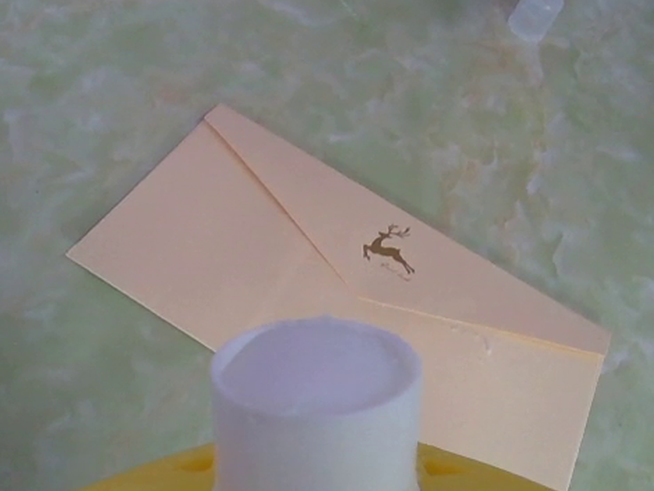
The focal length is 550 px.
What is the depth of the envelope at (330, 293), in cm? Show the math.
Physical size ≈ 22.0 cm
Edges: (142, 182), (579, 440)
Apparent size = √((579 − 142)² + (440 − 182)²) = 507 px
Distance = focal length × physical size ÷ apparent size = 550 × 22.0 ÷ 507 = 23.9 cm
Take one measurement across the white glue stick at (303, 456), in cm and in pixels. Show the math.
Physical size ≈ 2.3 cm
Edges: (216, 456), (415, 456)
Apparent size = 415 − 216 = 199 px
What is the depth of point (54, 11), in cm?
28.7
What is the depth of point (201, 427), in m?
0.202
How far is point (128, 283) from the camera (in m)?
0.223
